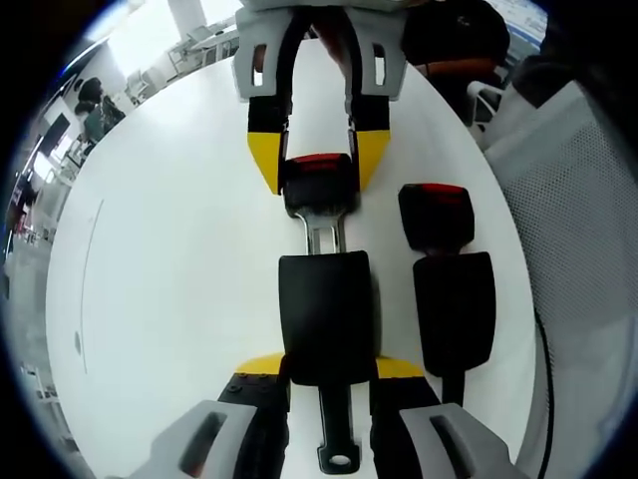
lens-to-surface at (461,126) distance = 19 cm
range to the surface at (363,134) = 11 cm
estimated 3D distance, the surface at (273,320) to the surface at (465,373) = 15 cm
depth at the surface at (278,223) = 15 cm
distance from the surface at (469,399) to the surface at (461,126) = 29 cm
